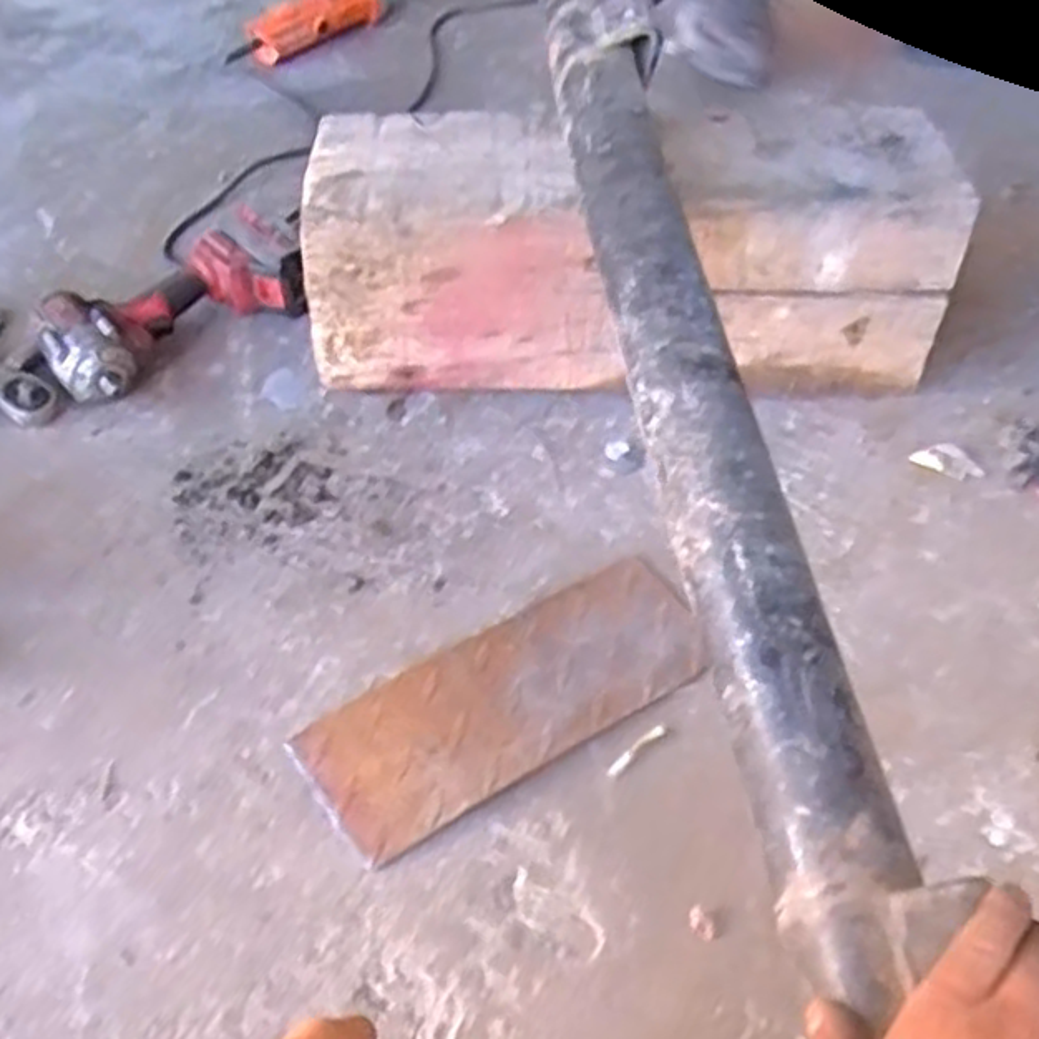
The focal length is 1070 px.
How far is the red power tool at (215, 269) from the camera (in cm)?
102.4
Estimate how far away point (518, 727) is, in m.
0.764
